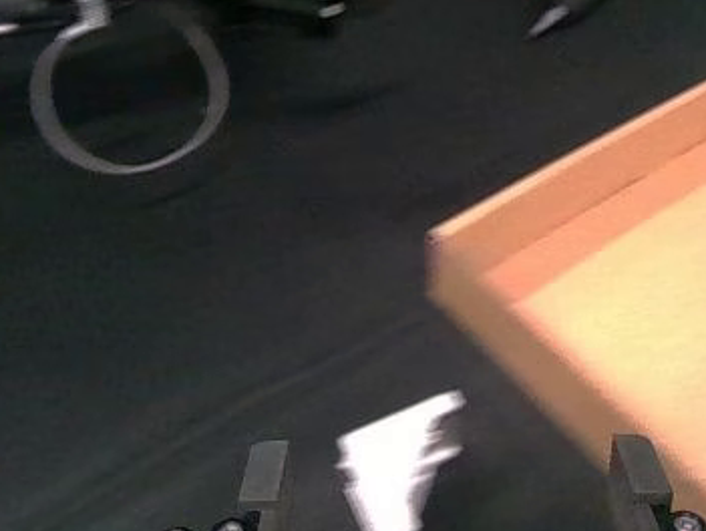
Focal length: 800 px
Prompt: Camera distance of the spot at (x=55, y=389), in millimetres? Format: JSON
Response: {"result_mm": 324}

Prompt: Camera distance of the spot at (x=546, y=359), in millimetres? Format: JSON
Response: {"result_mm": 295}

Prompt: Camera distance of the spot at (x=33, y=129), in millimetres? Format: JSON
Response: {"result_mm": 429}

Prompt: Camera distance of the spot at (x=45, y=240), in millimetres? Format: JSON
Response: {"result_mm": 376}

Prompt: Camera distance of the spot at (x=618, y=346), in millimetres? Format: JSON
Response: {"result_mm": 330}

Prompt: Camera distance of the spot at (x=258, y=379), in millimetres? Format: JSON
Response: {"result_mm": 325}

